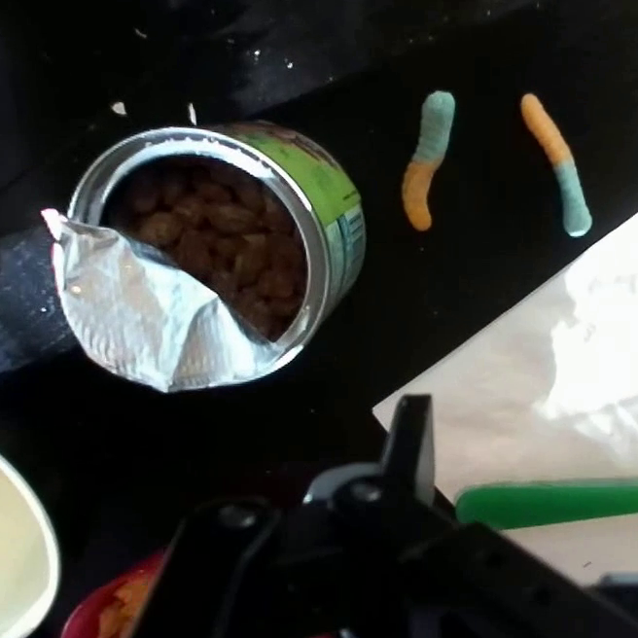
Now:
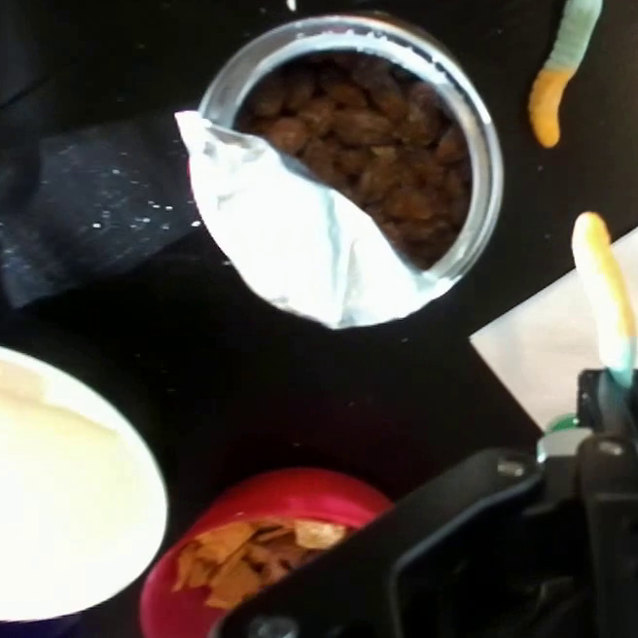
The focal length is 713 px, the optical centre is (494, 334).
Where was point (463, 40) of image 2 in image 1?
[343, 140]
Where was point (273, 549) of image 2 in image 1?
hidden
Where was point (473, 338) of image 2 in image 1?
[374, 410]
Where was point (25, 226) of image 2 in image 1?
out of view
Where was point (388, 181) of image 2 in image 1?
[258, 264]
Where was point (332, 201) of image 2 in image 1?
[179, 281]
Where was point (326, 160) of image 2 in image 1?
[201, 247]
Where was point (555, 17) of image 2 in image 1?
[418, 117]
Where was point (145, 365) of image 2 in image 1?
[87, 433]
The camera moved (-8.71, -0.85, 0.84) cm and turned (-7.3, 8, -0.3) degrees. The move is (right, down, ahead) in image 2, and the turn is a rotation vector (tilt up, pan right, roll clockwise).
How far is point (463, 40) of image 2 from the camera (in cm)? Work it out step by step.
In image 1: (343, 140)
Lens distortion: small
Without the rotation = (343, 140) rotated by (7.3, -8, 0.3) degrees = (227, 26)
Disparity in x = 227 - 463 = -236 px
Pixels from centre = 227 - 494 = -267 px
Depth = (focal length * move right - pixels from centre * move ahead) / disparity = (713 * (-8.71) - (-267) * 0.84) / (-236) = (-6210.23 - (-224.28)) / (-236) = -5985.95 / (-236) = 25.4 cm
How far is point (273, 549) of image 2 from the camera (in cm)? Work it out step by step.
In image 1: hidden, so can't triangulate
Depth by eye ~ 31.1 cm
